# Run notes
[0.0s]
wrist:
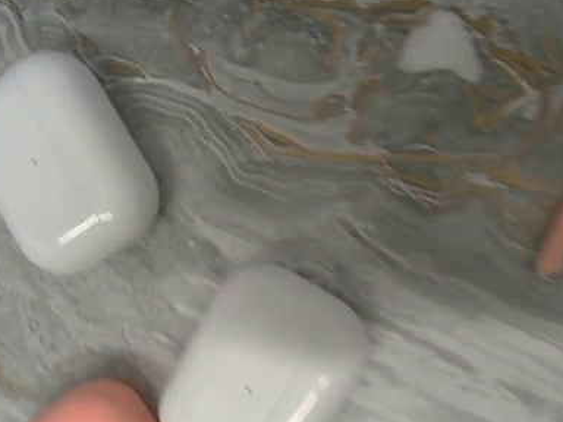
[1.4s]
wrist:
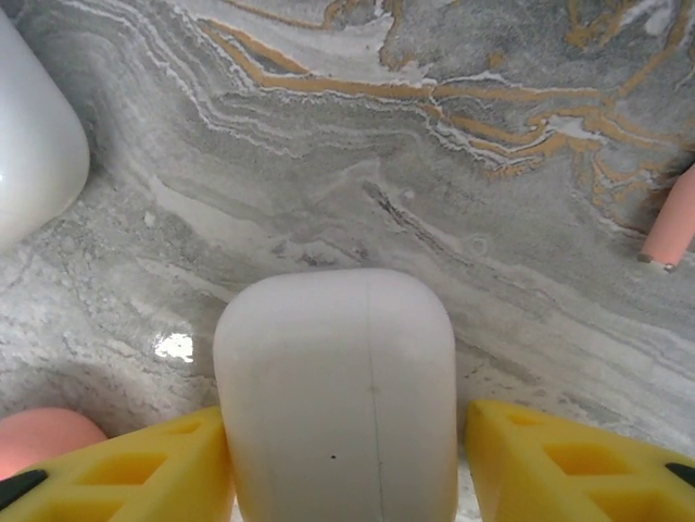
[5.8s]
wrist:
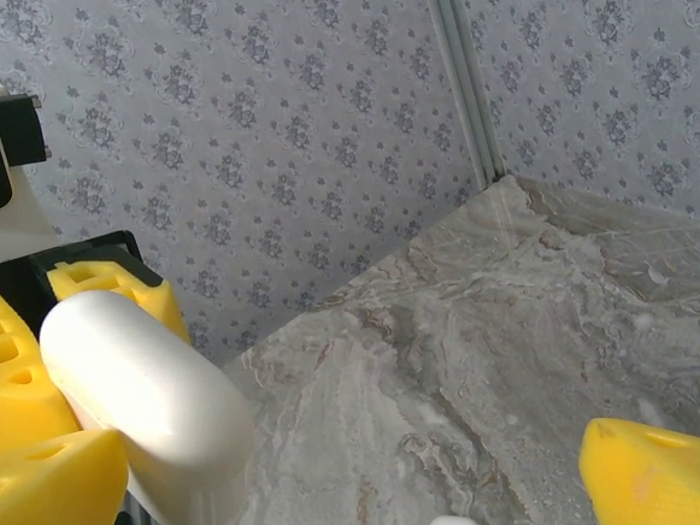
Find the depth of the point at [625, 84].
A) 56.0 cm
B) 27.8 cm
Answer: A)
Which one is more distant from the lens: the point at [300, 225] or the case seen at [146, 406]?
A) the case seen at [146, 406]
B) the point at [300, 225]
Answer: B)
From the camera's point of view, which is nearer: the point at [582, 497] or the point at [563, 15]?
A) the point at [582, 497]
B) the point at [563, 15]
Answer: A)
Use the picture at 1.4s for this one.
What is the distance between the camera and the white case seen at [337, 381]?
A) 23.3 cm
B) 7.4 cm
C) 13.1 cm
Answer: B)
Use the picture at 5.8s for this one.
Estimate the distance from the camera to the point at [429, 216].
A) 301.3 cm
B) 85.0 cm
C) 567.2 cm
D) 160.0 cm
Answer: B)
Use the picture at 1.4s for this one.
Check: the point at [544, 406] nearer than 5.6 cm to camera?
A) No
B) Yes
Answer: A)
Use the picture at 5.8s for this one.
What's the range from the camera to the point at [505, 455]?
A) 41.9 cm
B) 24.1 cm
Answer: A)
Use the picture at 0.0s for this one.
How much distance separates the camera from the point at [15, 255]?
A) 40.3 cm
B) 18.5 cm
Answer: B)
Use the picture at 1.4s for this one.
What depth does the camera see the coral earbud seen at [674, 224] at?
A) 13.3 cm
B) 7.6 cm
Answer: B)
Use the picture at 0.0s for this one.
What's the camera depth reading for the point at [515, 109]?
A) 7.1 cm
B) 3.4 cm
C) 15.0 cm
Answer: C)
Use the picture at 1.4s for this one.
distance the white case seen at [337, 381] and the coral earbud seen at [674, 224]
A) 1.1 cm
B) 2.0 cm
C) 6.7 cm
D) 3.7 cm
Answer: C)
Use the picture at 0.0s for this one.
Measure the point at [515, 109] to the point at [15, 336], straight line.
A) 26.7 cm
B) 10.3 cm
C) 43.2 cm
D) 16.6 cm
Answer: D)
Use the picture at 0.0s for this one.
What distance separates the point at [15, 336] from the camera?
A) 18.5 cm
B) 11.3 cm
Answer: A)
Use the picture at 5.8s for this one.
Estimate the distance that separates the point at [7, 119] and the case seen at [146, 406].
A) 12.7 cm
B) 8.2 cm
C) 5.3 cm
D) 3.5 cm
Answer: A)
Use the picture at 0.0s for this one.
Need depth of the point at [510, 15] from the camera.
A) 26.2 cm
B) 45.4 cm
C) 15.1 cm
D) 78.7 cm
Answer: C)
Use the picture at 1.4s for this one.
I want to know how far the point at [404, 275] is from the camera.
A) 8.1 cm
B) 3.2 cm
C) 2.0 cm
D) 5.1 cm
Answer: A)
